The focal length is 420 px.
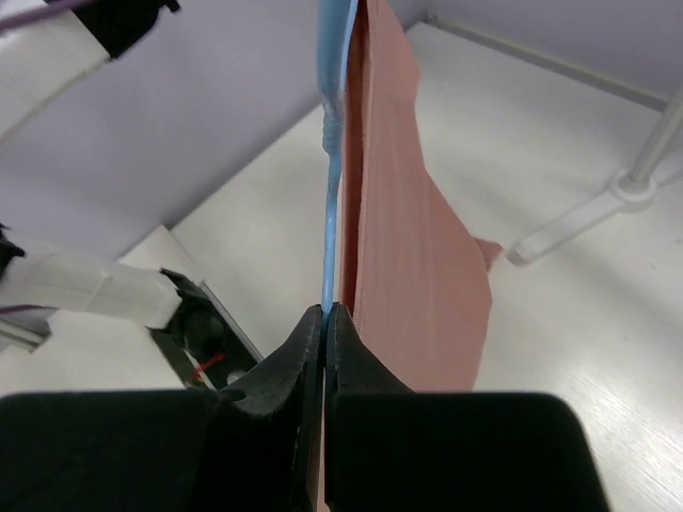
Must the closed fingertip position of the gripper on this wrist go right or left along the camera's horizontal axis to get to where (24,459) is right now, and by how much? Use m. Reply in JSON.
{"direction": "left", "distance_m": 0.019}

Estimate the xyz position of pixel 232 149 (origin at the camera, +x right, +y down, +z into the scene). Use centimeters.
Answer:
(-21.6, -21.2, 81.7)

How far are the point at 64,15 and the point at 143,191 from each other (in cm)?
47.7

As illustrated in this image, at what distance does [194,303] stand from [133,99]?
1.133 ft

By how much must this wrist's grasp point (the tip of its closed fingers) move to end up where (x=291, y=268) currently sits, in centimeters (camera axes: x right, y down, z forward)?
(-7.9, -0.5, 53.7)

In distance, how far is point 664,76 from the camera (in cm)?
64.6

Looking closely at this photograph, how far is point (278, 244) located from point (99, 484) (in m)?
0.694

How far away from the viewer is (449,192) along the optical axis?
676mm

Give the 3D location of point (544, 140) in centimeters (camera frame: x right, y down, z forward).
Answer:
(32.5, -19.2, 67.6)

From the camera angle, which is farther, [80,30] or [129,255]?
[129,255]

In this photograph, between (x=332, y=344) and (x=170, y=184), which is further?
(x=170, y=184)

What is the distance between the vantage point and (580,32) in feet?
2.289

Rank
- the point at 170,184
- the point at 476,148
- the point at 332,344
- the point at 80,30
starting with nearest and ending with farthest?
1. the point at 332,344
2. the point at 80,30
3. the point at 476,148
4. the point at 170,184

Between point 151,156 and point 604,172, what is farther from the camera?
point 151,156

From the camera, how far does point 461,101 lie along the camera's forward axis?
2.508ft

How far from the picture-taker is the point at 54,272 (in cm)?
39.5

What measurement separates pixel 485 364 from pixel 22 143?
698 mm

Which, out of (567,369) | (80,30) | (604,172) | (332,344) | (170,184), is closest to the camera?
(332,344)

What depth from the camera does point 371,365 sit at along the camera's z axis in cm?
9.1

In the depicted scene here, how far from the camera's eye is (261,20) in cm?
70.2

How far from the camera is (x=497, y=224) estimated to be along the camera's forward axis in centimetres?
62.6

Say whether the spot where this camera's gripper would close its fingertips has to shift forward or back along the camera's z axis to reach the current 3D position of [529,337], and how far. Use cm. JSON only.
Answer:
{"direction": "forward", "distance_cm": 38.8}

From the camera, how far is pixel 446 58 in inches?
32.77

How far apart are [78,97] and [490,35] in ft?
2.444

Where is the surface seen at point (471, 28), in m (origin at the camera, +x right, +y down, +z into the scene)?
(0.263, -0.476, 0.860)

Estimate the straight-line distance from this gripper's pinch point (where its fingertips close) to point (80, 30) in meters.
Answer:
0.315

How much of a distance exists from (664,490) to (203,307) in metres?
0.561
